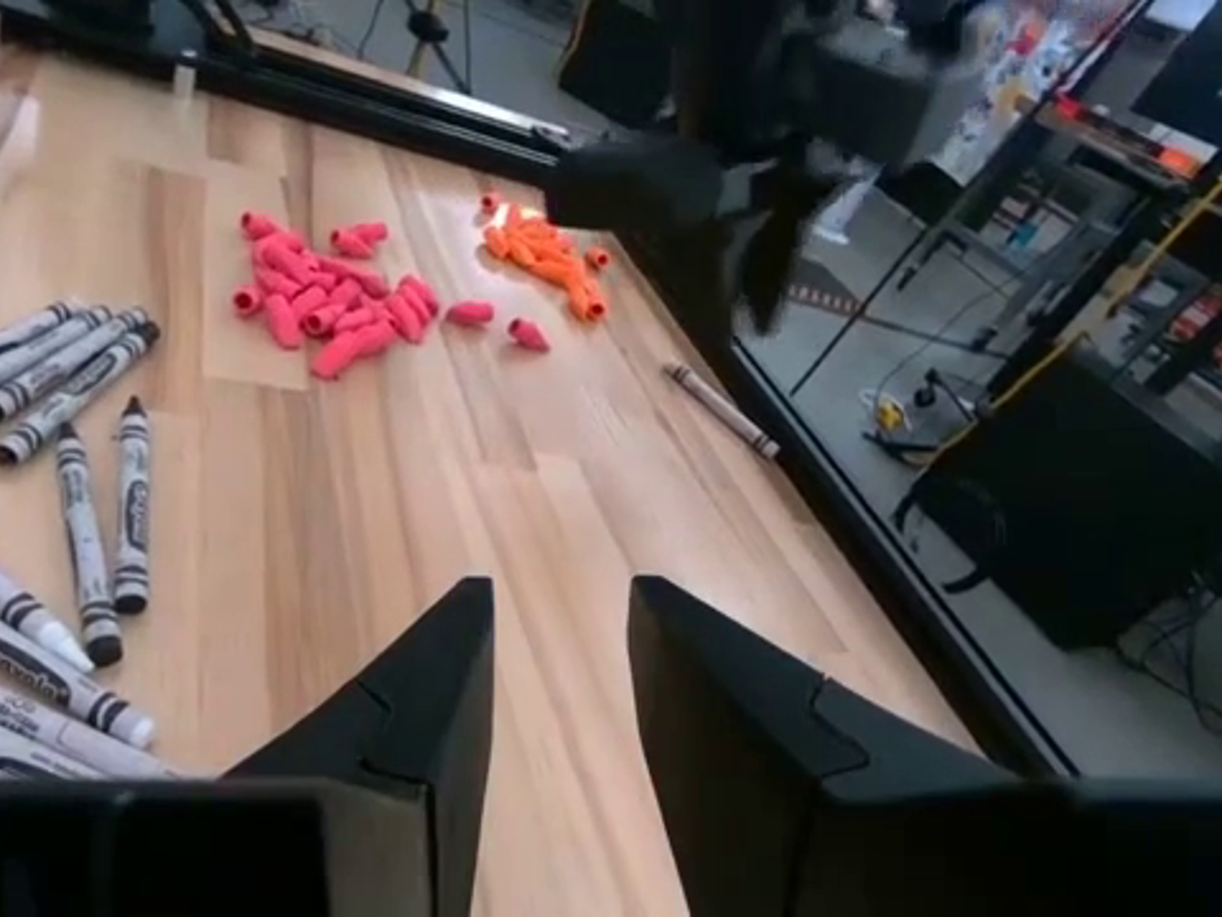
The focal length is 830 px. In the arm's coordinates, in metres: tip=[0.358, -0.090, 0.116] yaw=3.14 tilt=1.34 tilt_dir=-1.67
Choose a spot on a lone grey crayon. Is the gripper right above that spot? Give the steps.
Lone grey crayon: pixel (724, 406)
Spot straight below the gripper: below the picture
Gap right in the picture: about 0.165 m
Gap up in the picture: about 0.307 m
Picture right, in the arm's axes = (cos(yaw), sin(yaw)) = (cos(3.14), sin(3.14)) = (-1.000, 0.002)
Picture up, in the arm's axes = (-sin(yaw), cos(yaw)) = (-0.002, -1.000)
Move = gap right * picture right + gap up * picture up = 0.165 * (-1.000, 0.002) + 0.307 * (-0.002, -1.000) = (-0.166, -0.307) m
Goal = tip + move = (0.358, -0.090) + (-0.166, -0.307) = (0.192, -0.397) m
Length of the move = sqrt((-0.166)^2 + (-0.307)^2) = 0.349 m
Lined up (within 0.02 m)? 0.349 >= 0.02, so no
